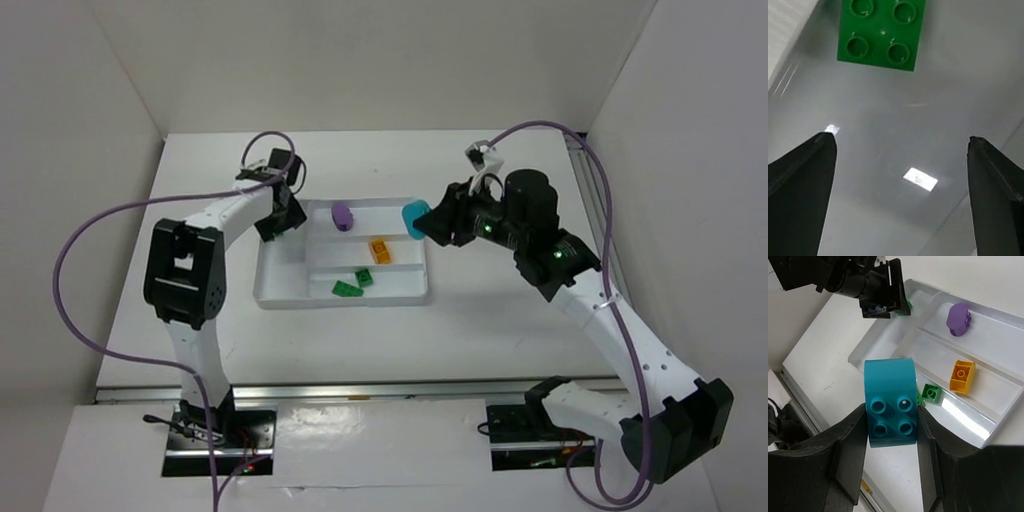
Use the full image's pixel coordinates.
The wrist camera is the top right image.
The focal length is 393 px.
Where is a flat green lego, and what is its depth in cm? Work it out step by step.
Position in the image: (883, 25)
Edges: (840, 18), (920, 30)
Apparent size = sqrt((920 - 840)^2 + (30 - 18)^2) = 81 px
Physical size ≈ 3.1 cm
Depth = focal length * physical size / apparent size = 393 * 3.1 / 81 = 15.0 cm
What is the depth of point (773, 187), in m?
0.091
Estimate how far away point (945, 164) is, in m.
0.198
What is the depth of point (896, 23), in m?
0.151
